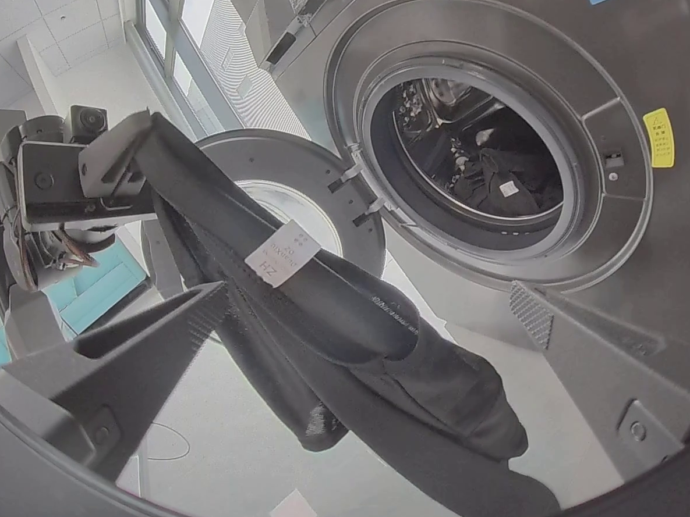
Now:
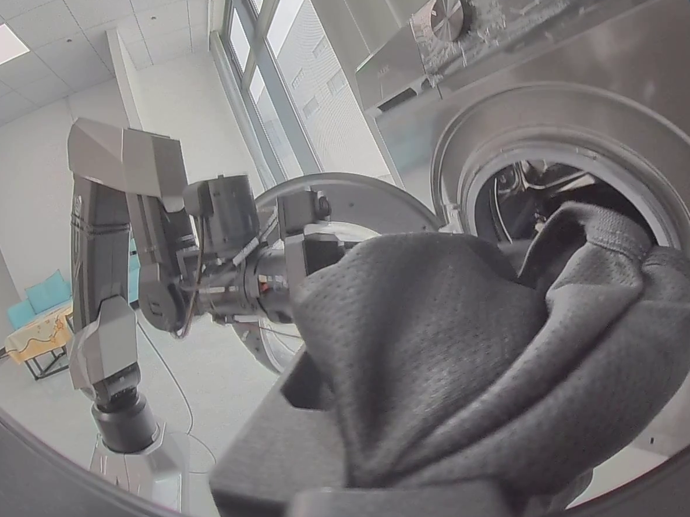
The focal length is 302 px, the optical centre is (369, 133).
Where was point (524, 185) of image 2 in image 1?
[438, 122]
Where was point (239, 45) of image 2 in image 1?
[155, 31]
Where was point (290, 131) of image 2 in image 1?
[219, 112]
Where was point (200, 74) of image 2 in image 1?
[120, 69]
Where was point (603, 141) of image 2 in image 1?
[467, 48]
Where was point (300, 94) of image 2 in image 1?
[224, 72]
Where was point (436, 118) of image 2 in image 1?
[317, 59]
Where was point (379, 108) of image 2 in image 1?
[269, 60]
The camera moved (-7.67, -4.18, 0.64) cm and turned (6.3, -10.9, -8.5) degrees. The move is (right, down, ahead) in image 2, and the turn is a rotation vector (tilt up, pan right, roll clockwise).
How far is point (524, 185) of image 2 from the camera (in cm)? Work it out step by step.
Match in image 1: (438, 122)
Lens distortion: too large to triangulate
Estimated depth ~ 69.8 cm
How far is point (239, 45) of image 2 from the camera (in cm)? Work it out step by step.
Match in image 1: (155, 31)
Lens distortion: too large to triangulate
Estimated depth ~ 341.3 cm
